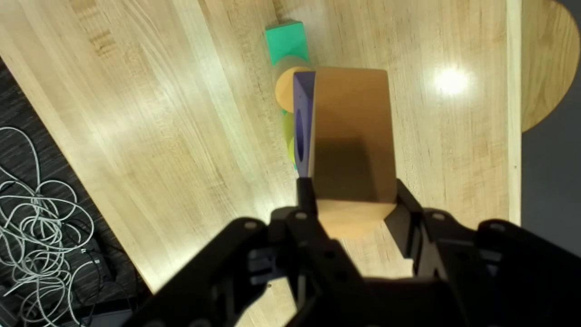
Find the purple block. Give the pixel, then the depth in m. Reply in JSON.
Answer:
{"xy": [302, 91], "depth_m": 0.207}

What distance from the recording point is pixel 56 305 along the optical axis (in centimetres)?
170.9

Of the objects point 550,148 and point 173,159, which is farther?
point 550,148

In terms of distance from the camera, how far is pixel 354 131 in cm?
16.3

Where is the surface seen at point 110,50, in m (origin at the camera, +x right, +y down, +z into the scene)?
(-0.208, -0.130, 0.383)

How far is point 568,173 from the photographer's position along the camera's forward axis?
156.5 cm

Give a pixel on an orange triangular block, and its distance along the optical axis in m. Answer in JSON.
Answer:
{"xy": [354, 109], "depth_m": 0.166}

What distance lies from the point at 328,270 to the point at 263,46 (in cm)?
35.0

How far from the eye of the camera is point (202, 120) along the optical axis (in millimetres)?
422

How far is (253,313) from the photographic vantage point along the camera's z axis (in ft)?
1.834

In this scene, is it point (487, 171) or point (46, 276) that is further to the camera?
point (46, 276)

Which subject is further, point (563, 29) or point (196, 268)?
point (563, 29)

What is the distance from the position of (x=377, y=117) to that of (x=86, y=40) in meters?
0.366

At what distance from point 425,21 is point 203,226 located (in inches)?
15.70

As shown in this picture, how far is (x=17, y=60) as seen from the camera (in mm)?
380

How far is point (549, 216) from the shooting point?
166.6cm

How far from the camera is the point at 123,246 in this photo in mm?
489

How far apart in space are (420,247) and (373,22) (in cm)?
33.5

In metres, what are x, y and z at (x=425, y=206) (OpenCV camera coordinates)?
(0.200, 0.064, 0.496)
